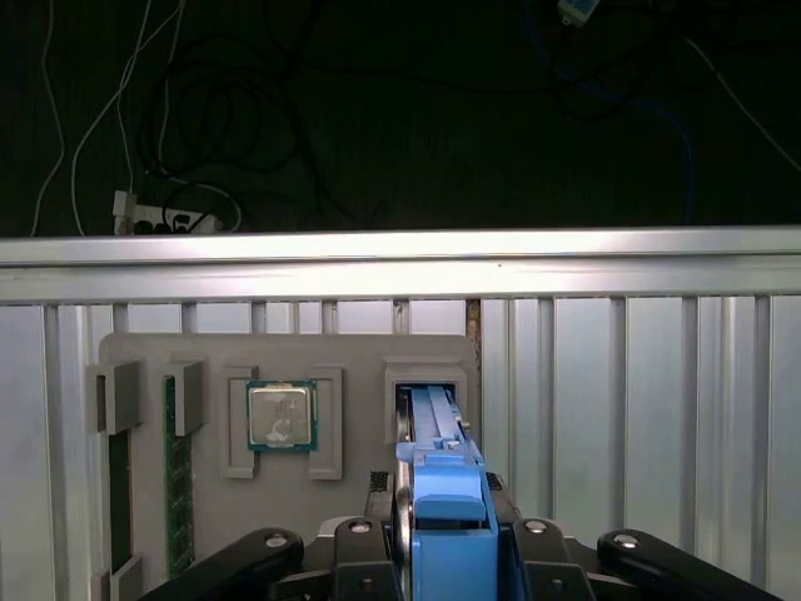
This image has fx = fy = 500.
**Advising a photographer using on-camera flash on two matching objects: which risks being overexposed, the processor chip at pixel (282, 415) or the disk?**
the disk

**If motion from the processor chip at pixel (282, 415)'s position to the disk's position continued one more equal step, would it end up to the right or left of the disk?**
right

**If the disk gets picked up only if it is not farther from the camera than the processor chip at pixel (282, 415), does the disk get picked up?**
yes

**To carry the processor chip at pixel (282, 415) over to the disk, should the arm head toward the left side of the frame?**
no

